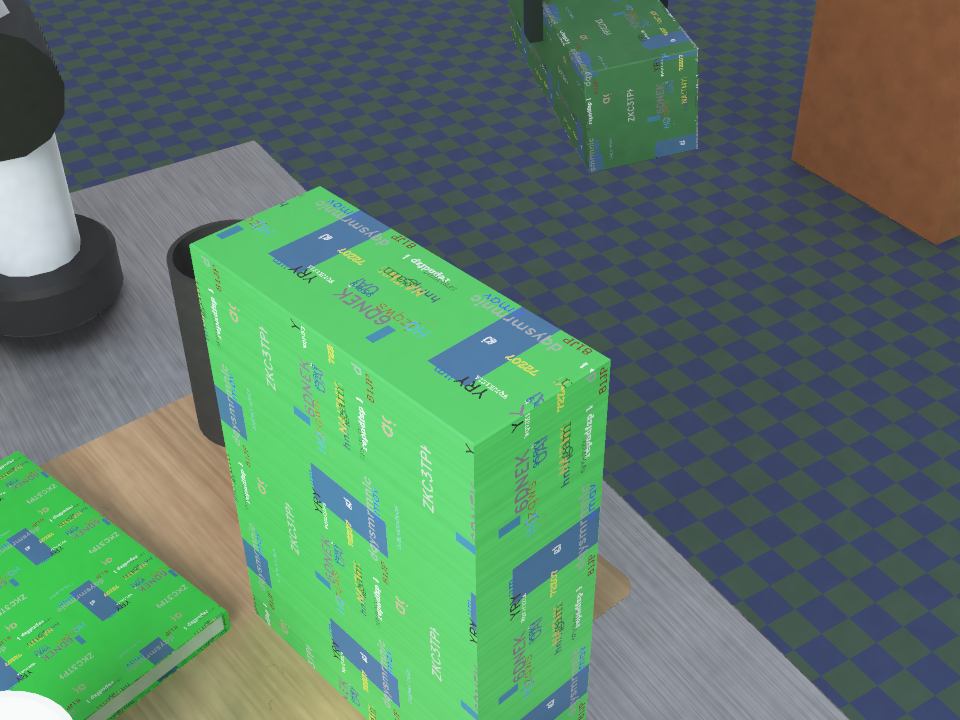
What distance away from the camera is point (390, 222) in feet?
8.499

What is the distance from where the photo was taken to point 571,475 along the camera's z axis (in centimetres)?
45.2

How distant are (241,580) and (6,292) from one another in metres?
0.275

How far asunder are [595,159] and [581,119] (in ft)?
0.094

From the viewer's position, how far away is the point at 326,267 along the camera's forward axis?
0.479 meters

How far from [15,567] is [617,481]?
1421 millimetres

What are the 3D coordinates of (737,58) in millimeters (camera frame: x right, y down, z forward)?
(652, -763, 3189)

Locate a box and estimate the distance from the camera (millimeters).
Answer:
(406, 466), 440 millimeters

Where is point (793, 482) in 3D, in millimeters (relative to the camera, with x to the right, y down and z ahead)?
(491, 192, 1975)

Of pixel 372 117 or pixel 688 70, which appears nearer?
pixel 688 70

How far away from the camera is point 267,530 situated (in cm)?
56.7

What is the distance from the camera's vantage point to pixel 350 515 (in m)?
0.493

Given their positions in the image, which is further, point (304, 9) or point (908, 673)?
point (304, 9)

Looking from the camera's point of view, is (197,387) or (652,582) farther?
(197,387)

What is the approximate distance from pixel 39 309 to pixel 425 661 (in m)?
0.420

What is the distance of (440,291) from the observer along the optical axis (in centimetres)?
46.6

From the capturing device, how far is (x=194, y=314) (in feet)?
2.200

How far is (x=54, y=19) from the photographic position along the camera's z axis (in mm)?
3423
